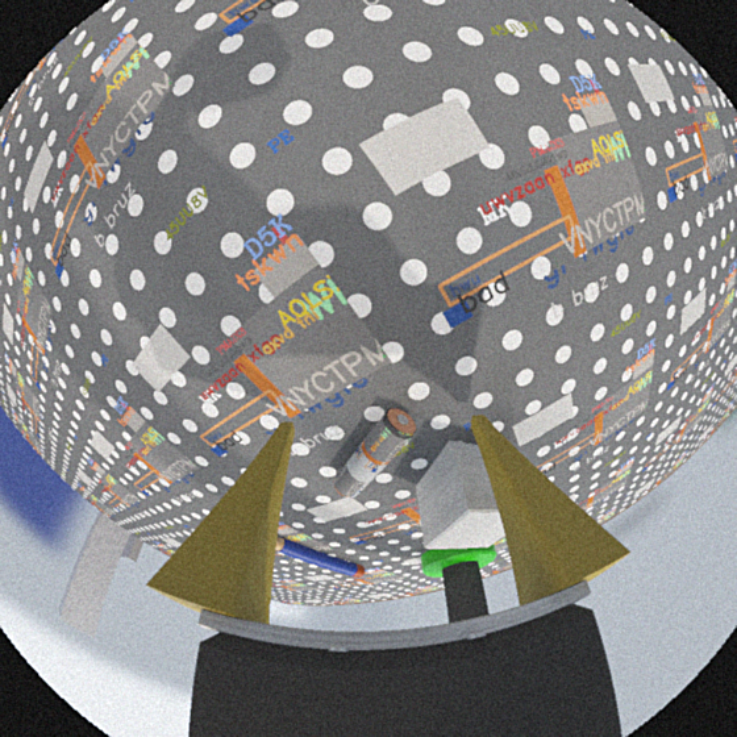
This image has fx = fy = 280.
Question: What's the distance from my viewpoint to the battery near [375, 452]? A rough figure will do. Spell it out.
Answer: five inches

Question: What depth would a depth sensor at the camera report for the cube near [458, 500]? A rough figure will do. Spell it out.
Answer: five inches

Question: For this image, determine the depth of point [154, 217]. A rough figure will do. Spell it out.
Answer: three inches

Question: Determine the distance from the cube near [458, 500] to the battery near [375, 452]. A rough figure will do. Spell it out.
Answer: two inches

Question: At what distance from the camera does the marker near [317, 558] appear? A rough figure will do. Spell it out.
Answer: ten inches

Question: I want to know how far point [619, 223] is from the camera. A rough figure will do. Spell it out.
Answer: three inches

Question: For this image, determine the depth of point [478, 219]. A rough figure will do. Spell it out.
Answer: four inches

